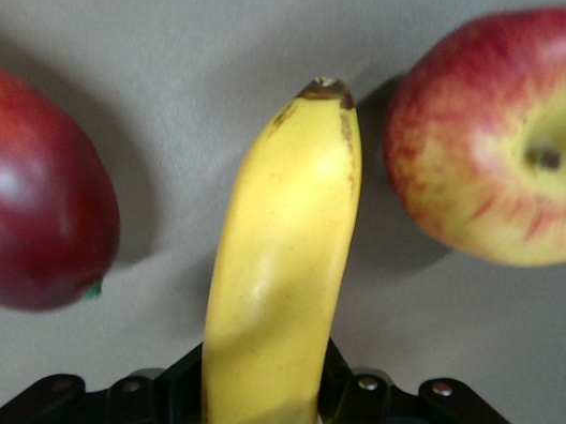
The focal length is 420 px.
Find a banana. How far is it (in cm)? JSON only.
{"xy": [282, 298], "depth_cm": 10.8}
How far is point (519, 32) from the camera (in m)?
0.097
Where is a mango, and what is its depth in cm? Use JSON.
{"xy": [25, 201], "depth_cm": 12.1}
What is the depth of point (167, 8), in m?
0.154
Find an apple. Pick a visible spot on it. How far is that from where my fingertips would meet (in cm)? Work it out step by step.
Where the fingertips would meet: at (268, 362), depth ≈ 16.4 cm
Apple: at (516, 137), depth ≈ 10.0 cm
Forward = object depth - fingertip depth = 10.0 - 16.4 = -6.4 cm
Right of the fingertips ≈ 6.4 cm
Down from the fingertips ≈ -7.9 cm
Distance = √(forward² + right² + down²) = √((-6.4)² + 6.4² + (-7.9)²) = 12.0 cm
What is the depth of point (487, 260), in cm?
17.4
